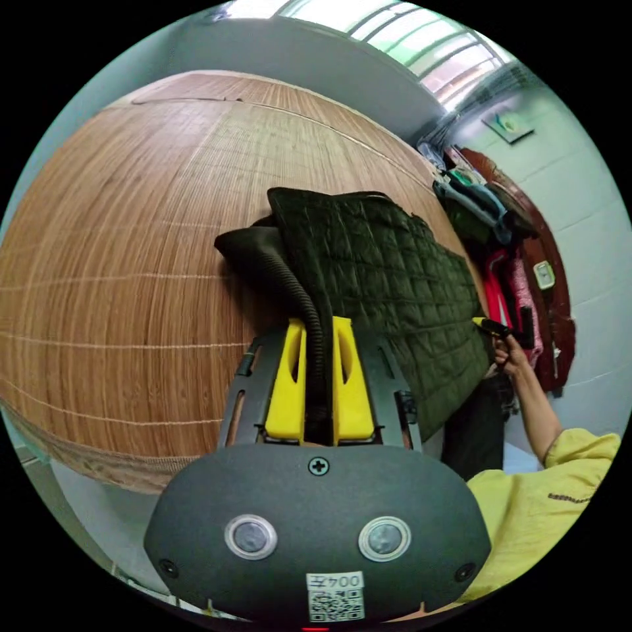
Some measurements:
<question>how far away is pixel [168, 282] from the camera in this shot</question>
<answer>Approx. 149mm.</answer>
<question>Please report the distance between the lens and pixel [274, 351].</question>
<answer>Approx. 94mm.</answer>
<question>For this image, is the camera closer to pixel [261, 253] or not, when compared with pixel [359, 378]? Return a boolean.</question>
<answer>False</answer>
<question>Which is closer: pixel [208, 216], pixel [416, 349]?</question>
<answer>Pixel [208, 216].</answer>
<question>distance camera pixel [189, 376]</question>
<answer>Approx. 140mm.</answer>
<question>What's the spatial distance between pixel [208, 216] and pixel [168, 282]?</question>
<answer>Approx. 97mm.</answer>
